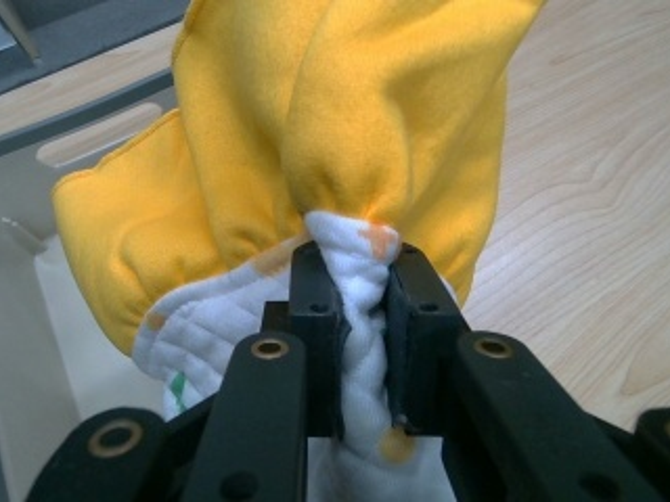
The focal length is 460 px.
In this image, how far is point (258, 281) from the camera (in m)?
0.112

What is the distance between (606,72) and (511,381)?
0.441m

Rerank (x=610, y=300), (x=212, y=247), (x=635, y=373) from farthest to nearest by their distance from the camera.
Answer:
(x=610, y=300) → (x=635, y=373) → (x=212, y=247)

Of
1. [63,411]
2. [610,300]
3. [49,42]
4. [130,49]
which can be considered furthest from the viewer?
[49,42]

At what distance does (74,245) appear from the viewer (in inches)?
6.01

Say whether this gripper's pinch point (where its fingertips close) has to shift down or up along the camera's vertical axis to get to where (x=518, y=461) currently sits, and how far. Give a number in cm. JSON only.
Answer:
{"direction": "down", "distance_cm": 1.6}

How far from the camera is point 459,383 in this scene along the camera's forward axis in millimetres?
72

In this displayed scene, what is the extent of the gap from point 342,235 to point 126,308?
8.4 centimetres

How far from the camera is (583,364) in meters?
0.293

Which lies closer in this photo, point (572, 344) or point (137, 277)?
point (137, 277)

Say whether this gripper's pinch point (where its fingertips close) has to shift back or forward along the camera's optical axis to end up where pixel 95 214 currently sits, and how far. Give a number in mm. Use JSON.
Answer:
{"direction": "forward", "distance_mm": 42}

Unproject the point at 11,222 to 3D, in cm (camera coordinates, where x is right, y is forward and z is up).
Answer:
(-21.1, 28.2, 1.8)

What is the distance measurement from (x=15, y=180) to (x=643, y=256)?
42.2 cm

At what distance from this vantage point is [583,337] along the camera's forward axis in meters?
0.301

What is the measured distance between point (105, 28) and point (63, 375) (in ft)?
4.351

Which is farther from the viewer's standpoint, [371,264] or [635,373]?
[635,373]

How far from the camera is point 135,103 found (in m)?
0.279

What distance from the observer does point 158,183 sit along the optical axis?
158mm

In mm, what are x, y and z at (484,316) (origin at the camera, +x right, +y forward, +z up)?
(98, 305, -43)

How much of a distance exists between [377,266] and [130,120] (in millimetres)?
309

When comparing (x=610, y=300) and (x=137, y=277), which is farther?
(x=610, y=300)

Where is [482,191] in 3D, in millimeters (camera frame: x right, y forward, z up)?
(36, 113, 14)

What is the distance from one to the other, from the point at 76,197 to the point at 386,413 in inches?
5.36

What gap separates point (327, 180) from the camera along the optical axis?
0.083 meters

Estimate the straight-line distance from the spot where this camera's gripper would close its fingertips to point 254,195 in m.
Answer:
0.032

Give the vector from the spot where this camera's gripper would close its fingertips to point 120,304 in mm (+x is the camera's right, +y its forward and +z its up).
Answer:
(-68, 21, -9)

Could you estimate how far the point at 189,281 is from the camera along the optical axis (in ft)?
0.425
